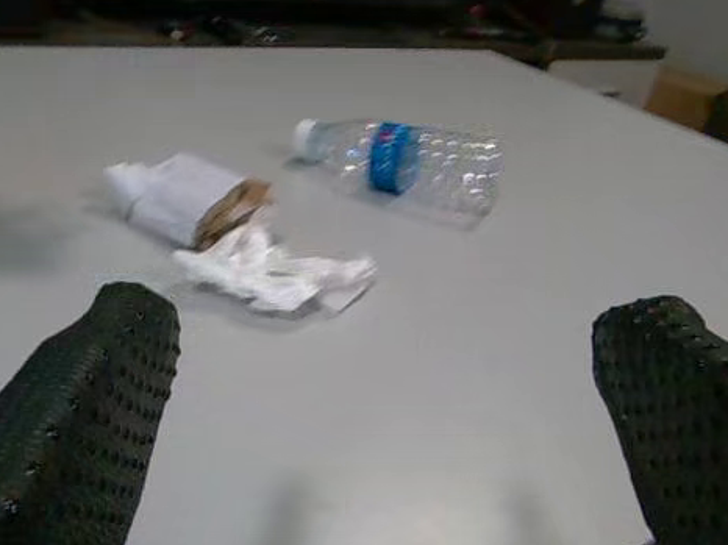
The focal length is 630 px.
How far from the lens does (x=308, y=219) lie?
40.3 cm

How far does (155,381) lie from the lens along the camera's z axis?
0.088 metres

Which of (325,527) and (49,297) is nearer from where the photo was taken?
(325,527)

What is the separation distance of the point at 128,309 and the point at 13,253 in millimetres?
285

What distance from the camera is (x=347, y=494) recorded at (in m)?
0.229

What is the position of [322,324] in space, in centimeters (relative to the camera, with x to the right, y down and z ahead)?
(-2.1, 2.5, 31.2)

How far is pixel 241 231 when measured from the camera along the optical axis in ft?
1.105

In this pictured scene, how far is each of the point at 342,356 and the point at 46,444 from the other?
23.3 cm

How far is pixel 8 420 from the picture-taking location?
0.206ft

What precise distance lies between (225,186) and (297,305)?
0.088 metres

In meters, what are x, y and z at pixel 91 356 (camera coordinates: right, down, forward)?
(-0.031, 0.010, 0.072)

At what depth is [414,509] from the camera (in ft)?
0.748

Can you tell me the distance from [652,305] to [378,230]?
31.7cm

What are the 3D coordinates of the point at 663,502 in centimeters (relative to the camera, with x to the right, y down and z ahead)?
(3.9, 3.0, 8.4)

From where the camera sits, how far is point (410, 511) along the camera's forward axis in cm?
22.7

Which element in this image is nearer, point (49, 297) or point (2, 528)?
point (2, 528)

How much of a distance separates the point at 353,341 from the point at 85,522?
237 mm

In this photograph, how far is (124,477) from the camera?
0.254ft

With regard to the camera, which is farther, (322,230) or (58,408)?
(322,230)

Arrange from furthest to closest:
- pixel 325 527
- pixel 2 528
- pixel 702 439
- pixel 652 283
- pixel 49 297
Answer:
pixel 652 283, pixel 49 297, pixel 325 527, pixel 702 439, pixel 2 528

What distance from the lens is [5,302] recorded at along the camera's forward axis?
0.947 ft

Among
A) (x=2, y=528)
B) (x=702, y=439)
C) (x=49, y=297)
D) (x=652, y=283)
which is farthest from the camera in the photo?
(x=652, y=283)
